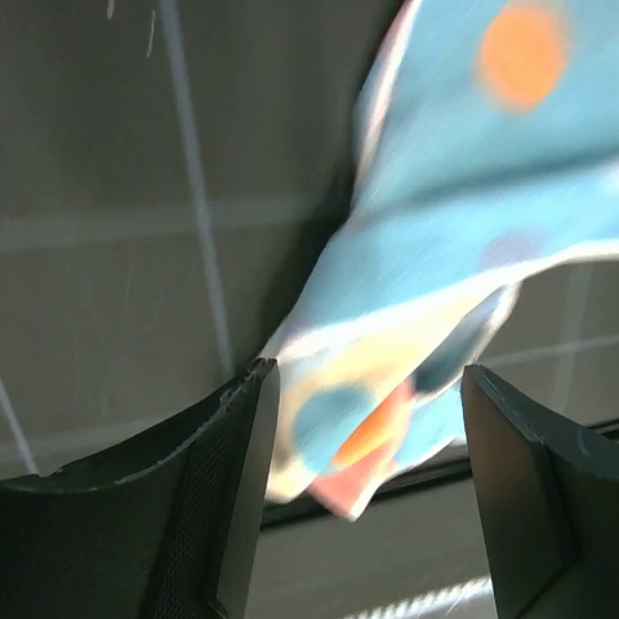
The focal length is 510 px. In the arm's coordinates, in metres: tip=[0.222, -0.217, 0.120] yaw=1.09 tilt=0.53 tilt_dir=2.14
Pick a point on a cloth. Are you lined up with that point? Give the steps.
Cloth: pixel (539, 134)
Spot straight below the gripper: (317, 276)
Gap right in the picture ~ 0.118 m
Gap up in the picture ~ 0.056 m
Picture right, in the arm's axes = (cos(yaw), sin(yaw)) = (cos(1.09), sin(1.09)) = (0.462, 0.887)
Picture up, in the arm's axes = (-sin(yaw), cos(yaw)) = (-0.887, 0.462)
Move = gap right * picture right + gap up * picture up = 0.118 * (0.462, 0.887) + 0.056 * (-0.887, 0.462) = (0.005, 0.131) m
New position = tip + move = (0.222, -0.217) + (0.005, 0.131) = (0.227, -0.086) m
Distance to move = sqrt(0.005**2 + 0.131**2) = 0.131 m
Lined up (within 0.02 m)? 0.131 >= 0.02, so no
